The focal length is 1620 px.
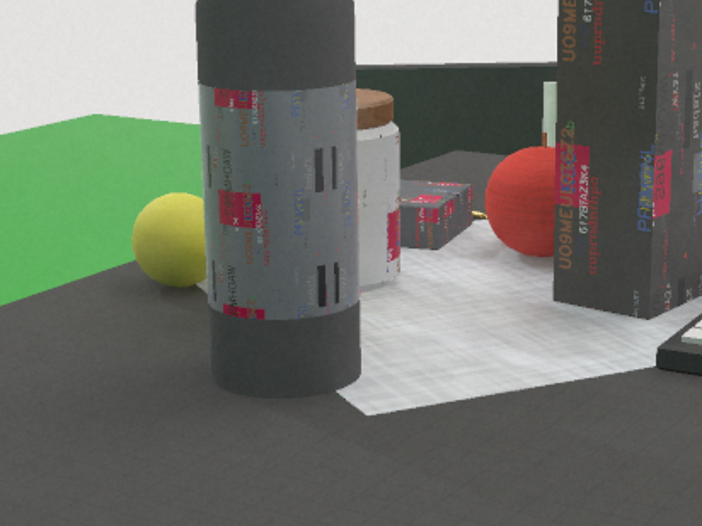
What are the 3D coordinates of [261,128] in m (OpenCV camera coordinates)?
(-0.041, -0.062, 0.752)

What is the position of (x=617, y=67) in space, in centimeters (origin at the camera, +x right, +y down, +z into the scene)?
(14.5, -10.6, 87.7)

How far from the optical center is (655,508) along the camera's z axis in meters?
0.650

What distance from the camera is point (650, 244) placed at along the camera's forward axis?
88.7cm

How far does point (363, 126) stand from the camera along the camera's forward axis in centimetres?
93.6

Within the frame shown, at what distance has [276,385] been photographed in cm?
78.4

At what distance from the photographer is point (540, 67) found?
8.424 ft

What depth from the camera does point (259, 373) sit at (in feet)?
2.571

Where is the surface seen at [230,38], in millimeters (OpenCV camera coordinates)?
(-55, -103, 746)

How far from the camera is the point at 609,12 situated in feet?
2.865

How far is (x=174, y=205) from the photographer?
37.74 inches

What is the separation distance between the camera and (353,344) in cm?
80.1
